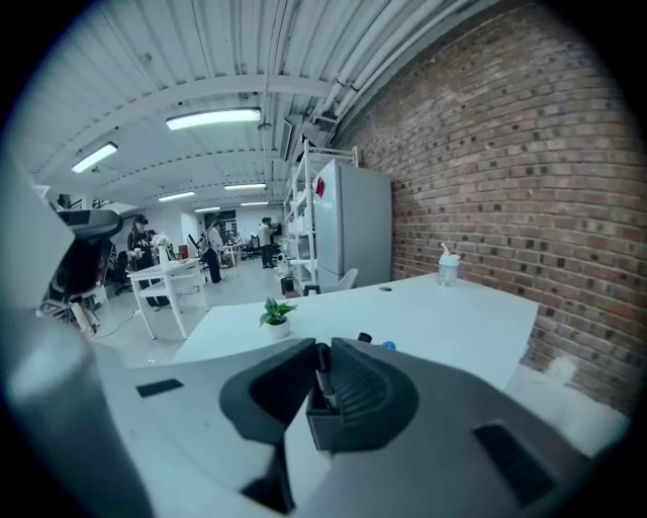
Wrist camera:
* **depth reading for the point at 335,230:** 1091 millimetres
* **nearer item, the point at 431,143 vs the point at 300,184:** the point at 431,143
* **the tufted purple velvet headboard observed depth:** tufted purple velvet headboard not found
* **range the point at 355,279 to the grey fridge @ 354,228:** 523 millimetres
